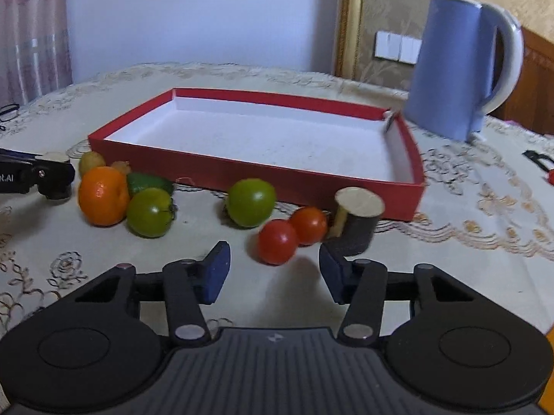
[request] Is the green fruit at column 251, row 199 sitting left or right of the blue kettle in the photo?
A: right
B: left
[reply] B
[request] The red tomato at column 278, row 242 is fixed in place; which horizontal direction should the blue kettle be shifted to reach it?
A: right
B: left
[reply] B
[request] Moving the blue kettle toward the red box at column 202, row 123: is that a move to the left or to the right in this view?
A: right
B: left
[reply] B
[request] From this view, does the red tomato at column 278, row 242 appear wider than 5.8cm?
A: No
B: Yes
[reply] A
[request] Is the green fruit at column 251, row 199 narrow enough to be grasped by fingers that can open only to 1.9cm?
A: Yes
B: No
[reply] B
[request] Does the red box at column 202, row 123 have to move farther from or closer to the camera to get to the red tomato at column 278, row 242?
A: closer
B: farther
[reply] A
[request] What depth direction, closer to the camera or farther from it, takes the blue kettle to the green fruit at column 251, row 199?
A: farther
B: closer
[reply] B
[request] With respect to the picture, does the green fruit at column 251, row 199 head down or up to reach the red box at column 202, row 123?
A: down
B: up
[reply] B
